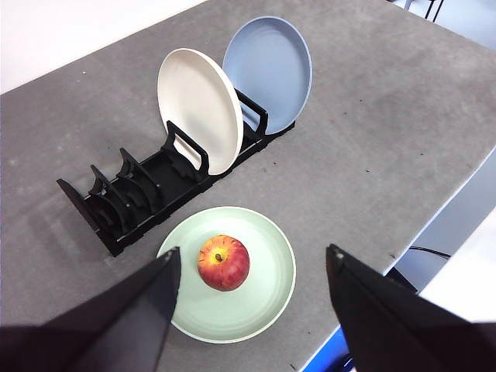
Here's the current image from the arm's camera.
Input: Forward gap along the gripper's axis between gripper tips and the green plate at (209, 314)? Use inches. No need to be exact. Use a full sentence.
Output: The approach depth from the fingertips to the green plate at (209, 314) is about 11 in.
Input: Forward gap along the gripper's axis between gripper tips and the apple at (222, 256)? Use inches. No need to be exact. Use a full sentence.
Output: The approach depth from the fingertips to the apple at (222, 256) is about 11 in.
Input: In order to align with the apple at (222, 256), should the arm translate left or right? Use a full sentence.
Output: Relative to the end effector, the apple at (222, 256) falls on the left.
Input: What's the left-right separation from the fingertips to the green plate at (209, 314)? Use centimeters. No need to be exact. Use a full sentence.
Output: Laterally, the green plate at (209, 314) lies away from the gripper tips by 6 cm left.
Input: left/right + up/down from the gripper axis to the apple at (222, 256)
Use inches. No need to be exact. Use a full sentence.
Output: To center the apple at (222, 256) on the tool axis, the gripper moves 2 in left and 7 in down.
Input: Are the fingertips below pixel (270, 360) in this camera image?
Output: No.
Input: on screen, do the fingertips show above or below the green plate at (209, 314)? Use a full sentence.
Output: The fingertips appear above the green plate at (209, 314) in the image.
